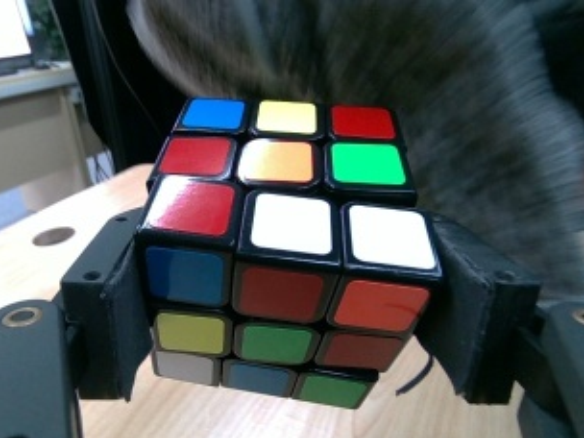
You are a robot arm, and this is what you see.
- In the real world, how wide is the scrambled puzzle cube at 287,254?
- roughly 2.4 inches
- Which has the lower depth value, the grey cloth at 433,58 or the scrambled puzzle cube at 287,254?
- the scrambled puzzle cube
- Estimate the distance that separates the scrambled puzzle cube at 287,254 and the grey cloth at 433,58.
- roughly 3.3 inches
